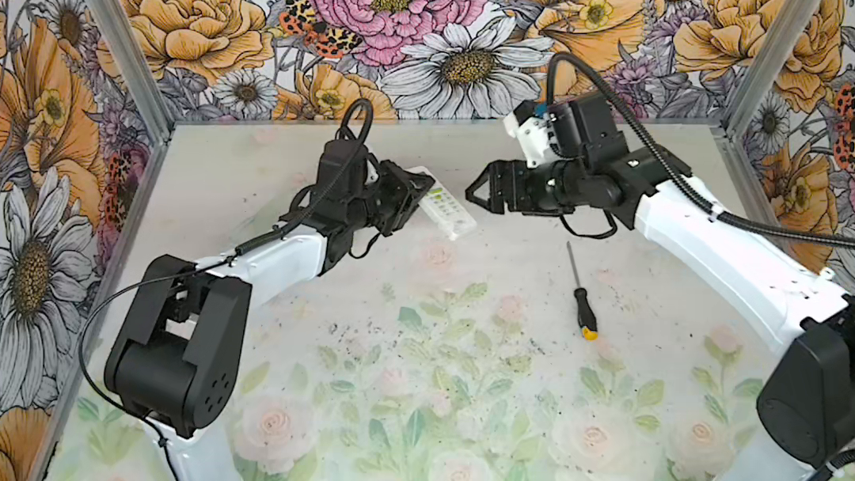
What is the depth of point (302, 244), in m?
0.659
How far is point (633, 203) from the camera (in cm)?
59.1
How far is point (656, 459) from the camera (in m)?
0.827
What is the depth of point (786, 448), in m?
0.499
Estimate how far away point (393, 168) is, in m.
0.846
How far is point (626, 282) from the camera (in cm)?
99.9
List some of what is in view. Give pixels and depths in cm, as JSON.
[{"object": "black yellow screwdriver", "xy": [587, 323], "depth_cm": 94.0}]
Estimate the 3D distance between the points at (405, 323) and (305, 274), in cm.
32.7
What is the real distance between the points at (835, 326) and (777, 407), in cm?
8.1
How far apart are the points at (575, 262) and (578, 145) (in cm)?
41.2
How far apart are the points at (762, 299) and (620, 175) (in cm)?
16.8
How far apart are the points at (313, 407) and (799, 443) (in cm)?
61.3
